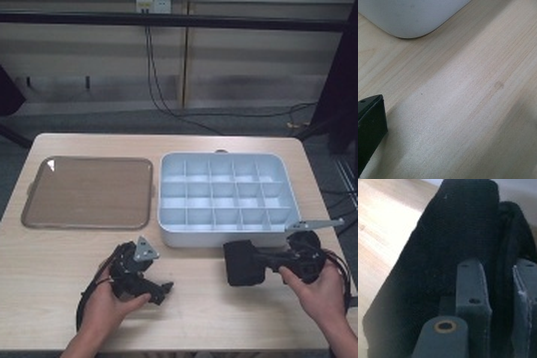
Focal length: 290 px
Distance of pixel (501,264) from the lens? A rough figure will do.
10 cm
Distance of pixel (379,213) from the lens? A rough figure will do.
26 cm
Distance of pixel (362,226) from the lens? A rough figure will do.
26 cm
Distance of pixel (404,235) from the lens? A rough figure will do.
23 cm
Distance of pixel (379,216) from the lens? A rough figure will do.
25 cm
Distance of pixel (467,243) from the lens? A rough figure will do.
11 cm
